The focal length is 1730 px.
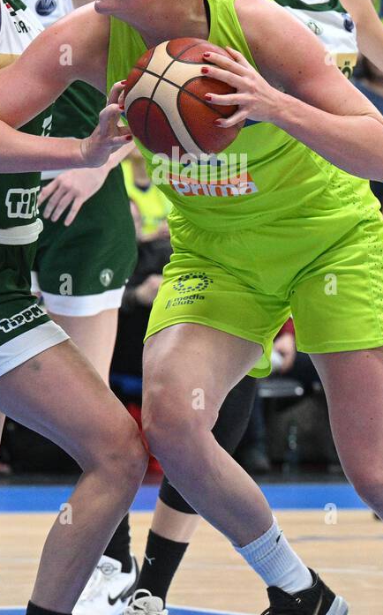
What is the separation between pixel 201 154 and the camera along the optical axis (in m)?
3.40

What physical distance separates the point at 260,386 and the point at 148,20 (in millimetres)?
6148

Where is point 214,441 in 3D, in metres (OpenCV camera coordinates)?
(0.05, 0.28, 3.70)

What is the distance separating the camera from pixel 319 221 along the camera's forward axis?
383 cm

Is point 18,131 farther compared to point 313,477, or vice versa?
point 313,477

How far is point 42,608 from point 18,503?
4765mm

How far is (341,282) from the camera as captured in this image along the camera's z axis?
3816 mm

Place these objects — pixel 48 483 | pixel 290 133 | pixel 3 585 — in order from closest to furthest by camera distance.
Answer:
pixel 290 133 < pixel 3 585 < pixel 48 483

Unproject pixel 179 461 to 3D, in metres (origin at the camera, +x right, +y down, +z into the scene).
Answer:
(-0.02, 0.32, 3.66)

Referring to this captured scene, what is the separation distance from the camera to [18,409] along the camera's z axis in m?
3.50

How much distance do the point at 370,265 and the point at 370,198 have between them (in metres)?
0.23

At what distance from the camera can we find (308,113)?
3327mm

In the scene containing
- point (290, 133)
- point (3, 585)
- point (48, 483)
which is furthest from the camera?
point (48, 483)

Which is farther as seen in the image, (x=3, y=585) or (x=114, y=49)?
(x=3, y=585)

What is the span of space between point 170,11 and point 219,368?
2.56 feet

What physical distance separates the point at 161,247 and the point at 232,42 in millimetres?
5972

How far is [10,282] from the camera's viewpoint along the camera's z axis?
365 centimetres

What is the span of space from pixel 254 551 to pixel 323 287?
60 centimetres

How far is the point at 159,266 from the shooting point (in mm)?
9511

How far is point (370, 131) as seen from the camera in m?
3.41

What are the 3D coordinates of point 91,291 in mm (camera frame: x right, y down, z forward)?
(-296, -47, 5120)

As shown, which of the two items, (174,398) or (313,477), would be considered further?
(313,477)

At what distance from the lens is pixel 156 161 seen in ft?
11.4
